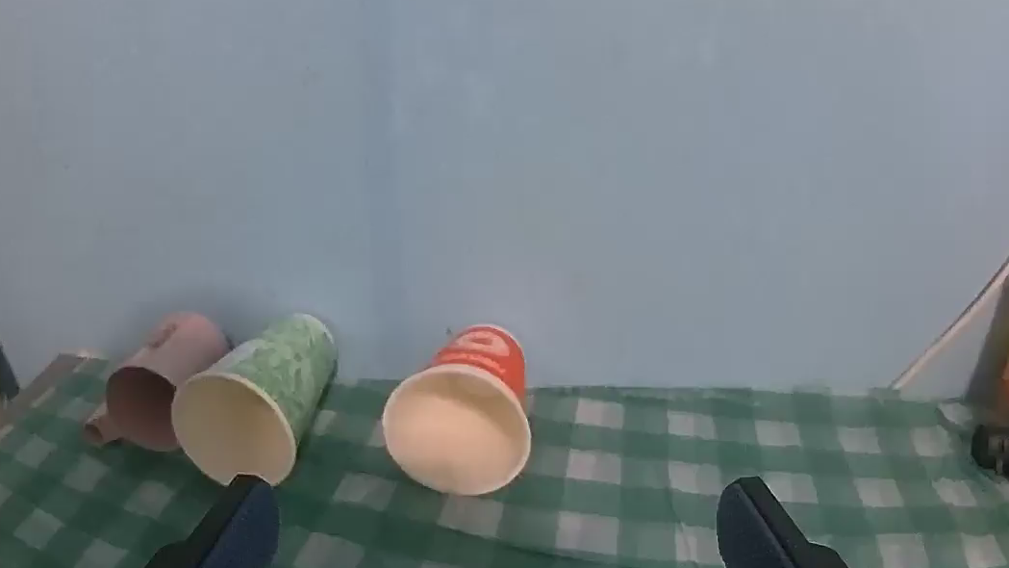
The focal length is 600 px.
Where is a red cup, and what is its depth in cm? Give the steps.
Position in the image: (463, 414)
Opposite edges: (382, 419), (526, 406)
Size in pixels = sqrt((526 - 382)**2 + (419 - 406)**2) = 145 px
Physical size ~ 8.6 cm
Depth = focal length * physical size / size in pixels = 600 * 8.6 / 145 = 35.6 cm
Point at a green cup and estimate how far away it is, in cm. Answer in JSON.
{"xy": [256, 409], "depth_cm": 33.9}
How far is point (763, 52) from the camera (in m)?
0.323
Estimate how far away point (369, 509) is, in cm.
34.0
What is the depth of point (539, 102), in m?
0.356
